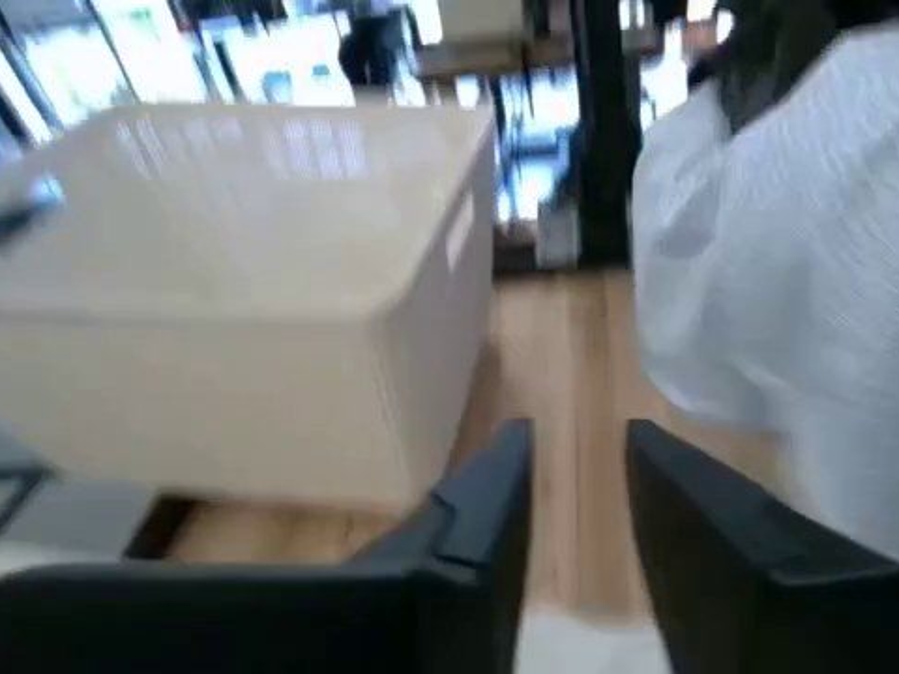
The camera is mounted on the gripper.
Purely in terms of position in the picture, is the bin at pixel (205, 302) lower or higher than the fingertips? higher
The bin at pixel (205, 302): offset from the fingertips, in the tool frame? left 18.4 centimetres, down 3.5 centimetres, forward 21.5 centimetres
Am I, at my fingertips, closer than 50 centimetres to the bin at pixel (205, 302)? yes
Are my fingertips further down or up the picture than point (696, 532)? up
